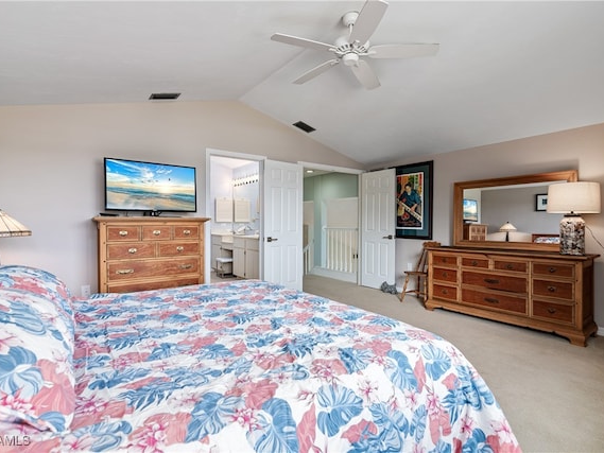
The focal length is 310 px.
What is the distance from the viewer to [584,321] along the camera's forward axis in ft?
9.96

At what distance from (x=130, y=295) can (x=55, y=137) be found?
2.23 m

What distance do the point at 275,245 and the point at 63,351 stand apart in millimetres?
3741

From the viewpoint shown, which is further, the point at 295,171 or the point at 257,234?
the point at 257,234

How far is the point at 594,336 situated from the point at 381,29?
361 centimetres

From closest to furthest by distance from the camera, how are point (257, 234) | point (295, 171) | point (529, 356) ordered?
point (529, 356), point (295, 171), point (257, 234)

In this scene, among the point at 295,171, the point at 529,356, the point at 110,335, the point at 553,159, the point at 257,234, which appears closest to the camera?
the point at 110,335

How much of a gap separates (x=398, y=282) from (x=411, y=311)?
1120 mm

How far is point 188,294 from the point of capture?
2.15 metres

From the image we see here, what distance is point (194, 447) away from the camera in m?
0.73

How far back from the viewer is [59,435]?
0.72 m

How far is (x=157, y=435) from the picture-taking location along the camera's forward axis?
737mm

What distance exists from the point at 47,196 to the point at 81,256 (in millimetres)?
683

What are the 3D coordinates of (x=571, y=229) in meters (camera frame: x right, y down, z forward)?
(2.72, 0.03, 3.22)

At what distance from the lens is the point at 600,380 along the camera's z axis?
2.30 metres

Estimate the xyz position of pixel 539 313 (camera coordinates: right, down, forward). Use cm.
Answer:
(241, 88, 324)

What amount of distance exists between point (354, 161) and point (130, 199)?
12.1 feet

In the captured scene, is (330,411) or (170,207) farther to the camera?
(170,207)

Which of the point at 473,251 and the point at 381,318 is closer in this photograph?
the point at 381,318

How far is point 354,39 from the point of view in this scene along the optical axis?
216cm

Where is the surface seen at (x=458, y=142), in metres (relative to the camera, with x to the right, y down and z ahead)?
(2.12, -1.14, 4.32)

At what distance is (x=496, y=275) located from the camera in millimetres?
3599

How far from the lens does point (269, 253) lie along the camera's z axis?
457 cm
